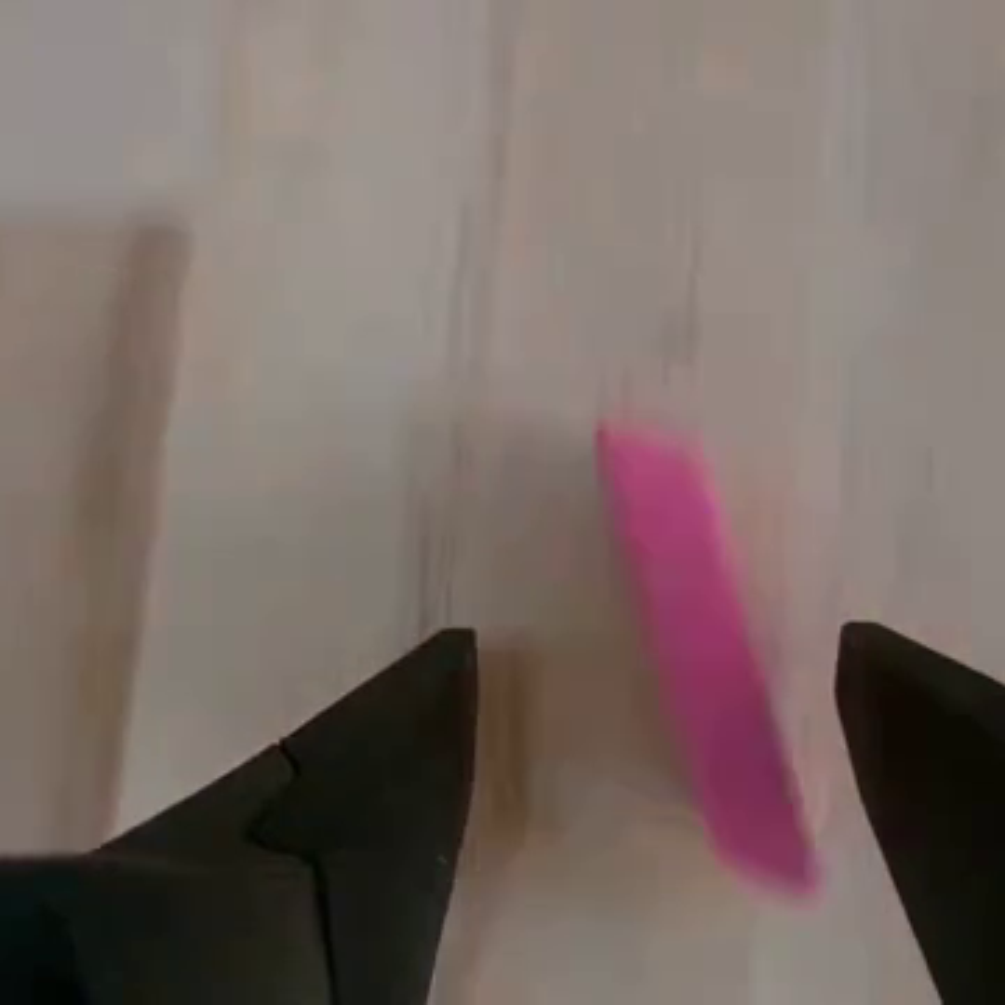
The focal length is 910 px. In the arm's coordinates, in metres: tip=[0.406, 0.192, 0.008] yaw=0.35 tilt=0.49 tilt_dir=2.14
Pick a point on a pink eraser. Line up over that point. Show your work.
Pink eraser: pixel (660, 501)
Spot straight below the gripper: (675, 654)
Gap right in the image ≈ -0.002 m
Gap up in the image ≈ 0.021 m
Image right, in the arm's axes = (cos(yaw), sin(yaw)) = (cos(0.35), sin(0.35)) = (0.939, 0.343)
Image up, in the arm's axes = (-sin(yaw), cos(yaw)) = (-0.343, 0.939)
Move = gap right × image right + gap up × image up = -0.002 × (0.939, 0.343) + 0.021 × (-0.343, 0.939) = (-0.009, 0.019) m
Goal = tip + move = (0.406, 0.192) + (-0.009, 0.019) = (0.397, 0.211) m
Length of the move = √((-0.009)² + 0.019²) = 0.021 m
Lined up before the move (within 0.02 m)? 0.021 ≥ 0.02, so no
